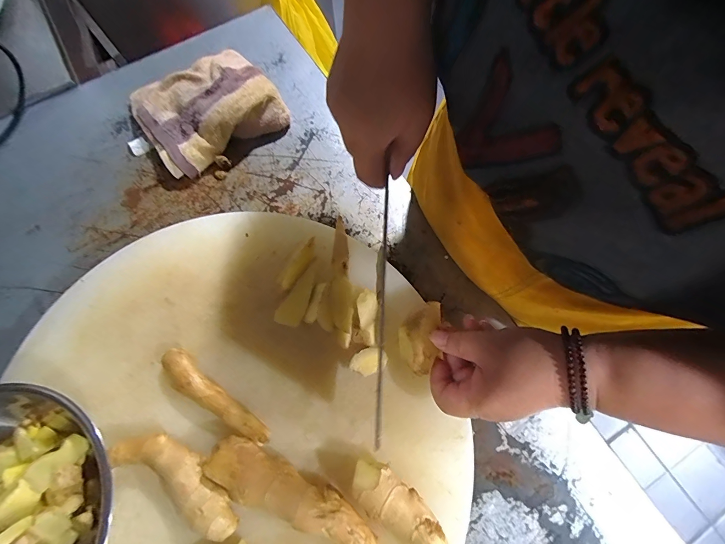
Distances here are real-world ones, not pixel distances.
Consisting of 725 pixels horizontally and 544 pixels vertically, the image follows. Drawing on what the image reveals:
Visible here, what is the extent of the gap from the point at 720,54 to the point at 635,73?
23 mm

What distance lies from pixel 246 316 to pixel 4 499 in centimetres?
21.5

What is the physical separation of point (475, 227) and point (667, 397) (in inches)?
6.67

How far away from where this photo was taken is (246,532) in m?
0.27

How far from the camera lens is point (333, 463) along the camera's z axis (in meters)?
0.28

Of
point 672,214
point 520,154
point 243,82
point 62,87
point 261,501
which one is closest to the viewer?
point 672,214

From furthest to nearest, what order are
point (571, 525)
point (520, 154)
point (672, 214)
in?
point (571, 525) → point (520, 154) → point (672, 214)

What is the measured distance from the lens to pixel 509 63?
0.17 m

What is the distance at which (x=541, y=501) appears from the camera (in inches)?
12.23

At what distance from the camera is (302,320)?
12.67 inches

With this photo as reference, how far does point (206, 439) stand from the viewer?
29.2 centimetres

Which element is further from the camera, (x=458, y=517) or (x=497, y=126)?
(x=458, y=517)

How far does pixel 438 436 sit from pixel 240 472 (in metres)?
0.16

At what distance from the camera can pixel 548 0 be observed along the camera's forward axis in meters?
0.15

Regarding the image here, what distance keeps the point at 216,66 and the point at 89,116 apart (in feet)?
0.66

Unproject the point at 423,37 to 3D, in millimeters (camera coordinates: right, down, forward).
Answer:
(38, -145, 214)

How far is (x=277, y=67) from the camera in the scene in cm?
50.1

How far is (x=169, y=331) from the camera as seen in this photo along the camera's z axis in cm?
32.4

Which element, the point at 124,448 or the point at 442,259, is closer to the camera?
the point at 124,448

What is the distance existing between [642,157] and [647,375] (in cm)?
13.2

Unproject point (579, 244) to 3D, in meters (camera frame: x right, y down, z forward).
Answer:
(0.107, -0.013, 0.171)

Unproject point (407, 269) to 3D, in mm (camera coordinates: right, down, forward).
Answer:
(51, -3, 392)

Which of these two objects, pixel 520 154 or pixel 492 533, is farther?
pixel 492 533
